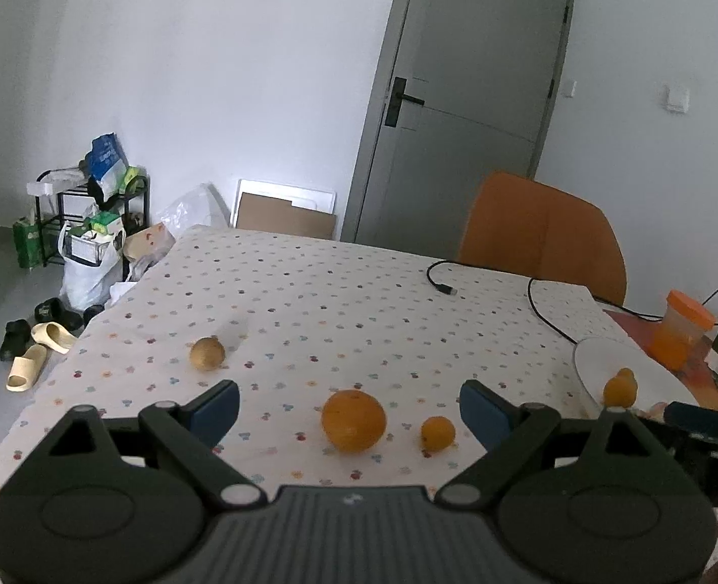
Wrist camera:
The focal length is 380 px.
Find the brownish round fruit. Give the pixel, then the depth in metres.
(207, 353), 0.264 metres
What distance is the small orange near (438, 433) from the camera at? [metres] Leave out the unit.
0.244
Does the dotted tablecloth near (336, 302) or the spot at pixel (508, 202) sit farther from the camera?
spot at pixel (508, 202)
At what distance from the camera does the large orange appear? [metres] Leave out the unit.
0.224
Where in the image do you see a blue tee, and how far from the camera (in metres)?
Not found
